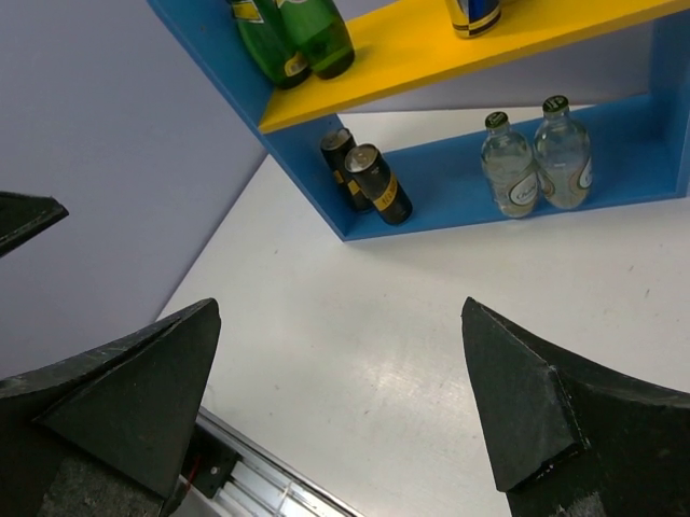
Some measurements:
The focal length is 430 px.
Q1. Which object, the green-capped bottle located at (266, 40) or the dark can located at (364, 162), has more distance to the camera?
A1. the dark can

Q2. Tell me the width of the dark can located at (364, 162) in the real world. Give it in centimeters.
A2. 5 centimeters

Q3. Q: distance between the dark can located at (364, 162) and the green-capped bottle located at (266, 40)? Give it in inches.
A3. 8 inches

